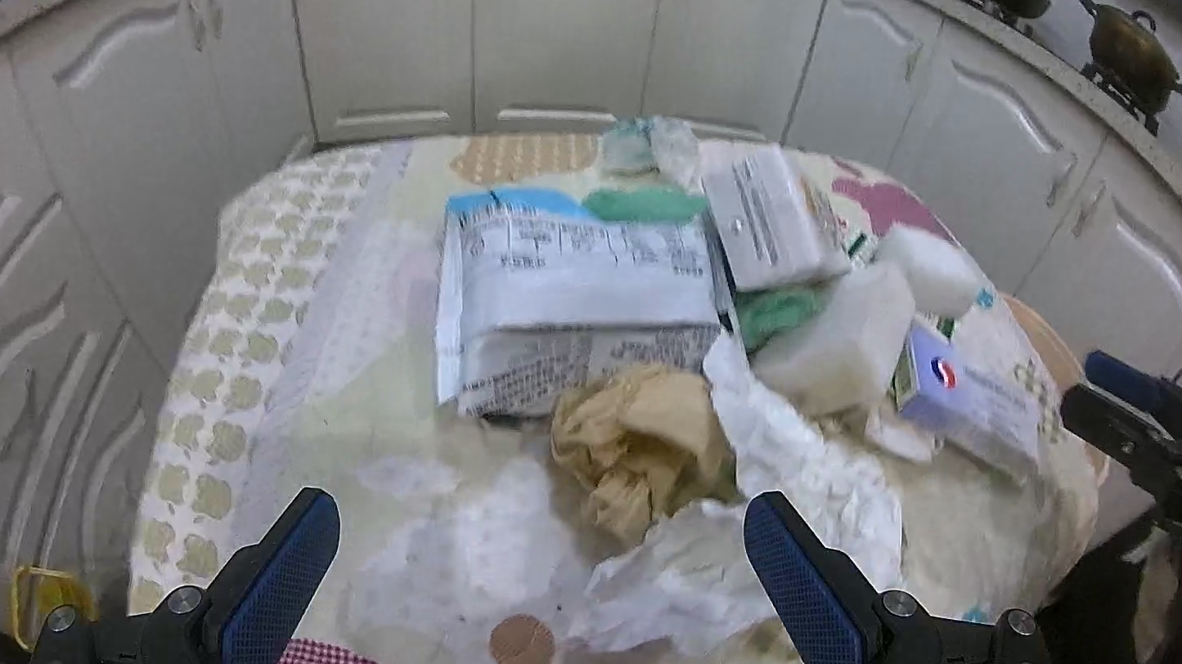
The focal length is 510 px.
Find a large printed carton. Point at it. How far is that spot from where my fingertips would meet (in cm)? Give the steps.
Where the fingertips would meet: at (541, 494), depth ≈ 13.1 cm
Large printed carton: at (573, 285), depth ≈ 17.0 cm
Forward = object depth − fingertip depth = 17.0 − 13.1 = 3.9 cm
Right of the fingertips ≈ 1.1 cm
Down from the fingertips ≈ -6.1 cm
Total distance = √(forward² + right² + down²) = √(3.9² + 1.1² + (-6.1)²) = 7.3 cm
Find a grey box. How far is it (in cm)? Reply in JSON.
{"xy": [770, 220], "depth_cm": 16.5}
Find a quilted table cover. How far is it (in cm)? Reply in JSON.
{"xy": [320, 351], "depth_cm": 22.2}
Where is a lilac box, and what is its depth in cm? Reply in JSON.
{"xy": [966, 400], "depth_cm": 18.0}
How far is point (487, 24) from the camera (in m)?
1.047
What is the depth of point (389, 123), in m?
1.239
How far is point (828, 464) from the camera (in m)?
0.154
